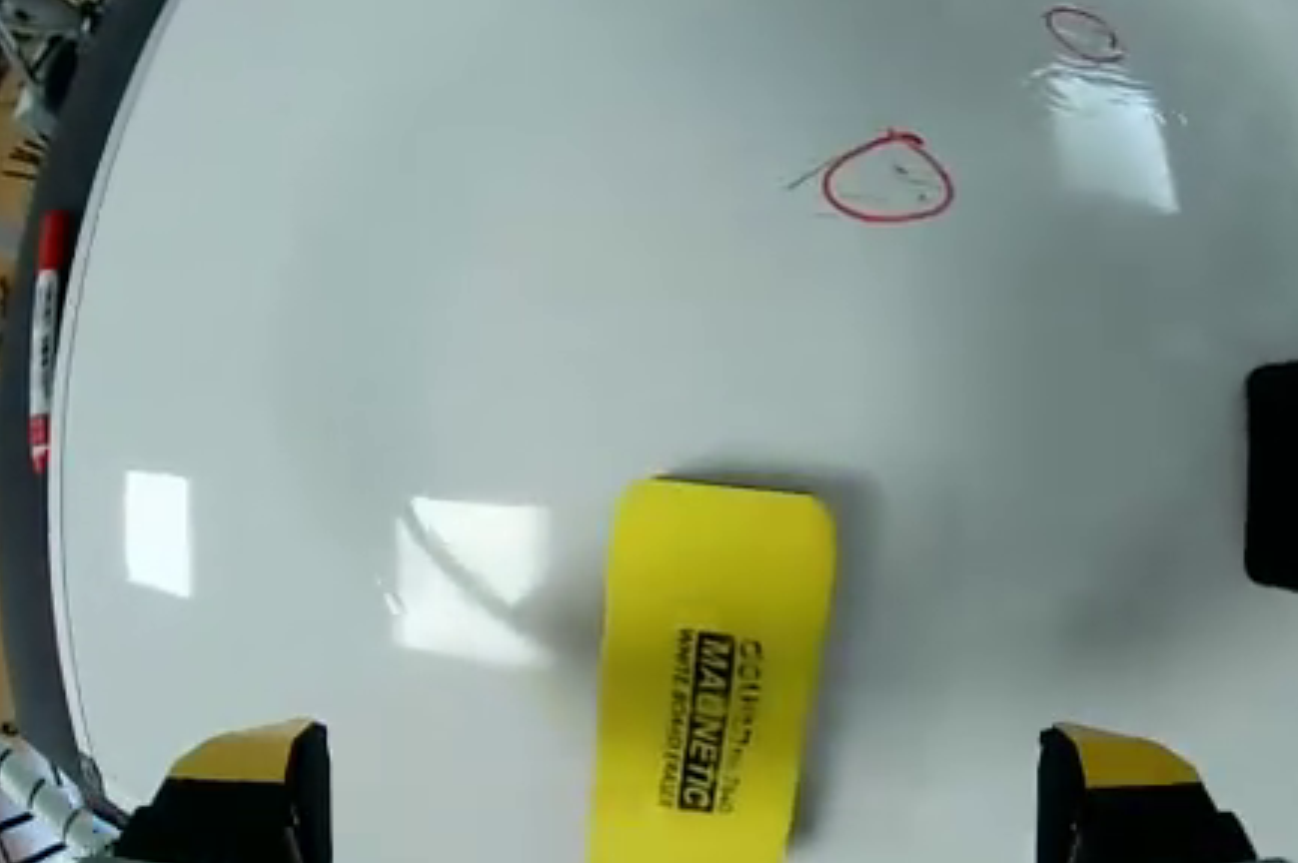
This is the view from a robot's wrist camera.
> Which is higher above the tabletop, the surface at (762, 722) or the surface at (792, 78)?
The surface at (762, 722)
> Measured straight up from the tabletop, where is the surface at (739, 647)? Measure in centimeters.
3 cm
